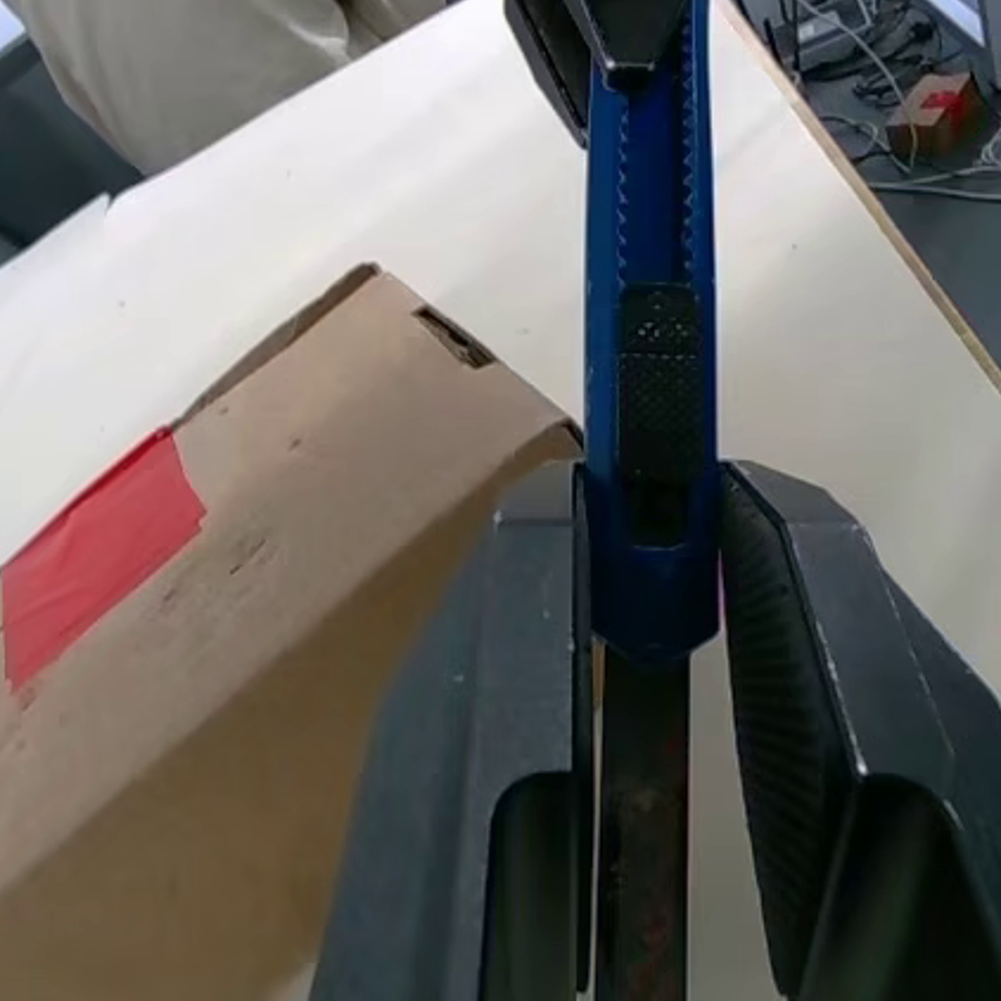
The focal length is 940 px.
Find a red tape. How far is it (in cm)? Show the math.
Position in the image: (141, 513)
Edges: (3, 633), (183, 476)
Size in the image = √((183 - 3)² + (633 - 476)²) = 239 px
True size ≈ 4.6 cm
Distance from the camera = focal length · true size / size in the image = 940 · 4.6 / 239 = 18.1 cm
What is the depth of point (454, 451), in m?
0.156
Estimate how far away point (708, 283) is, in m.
0.108
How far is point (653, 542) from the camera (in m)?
0.099
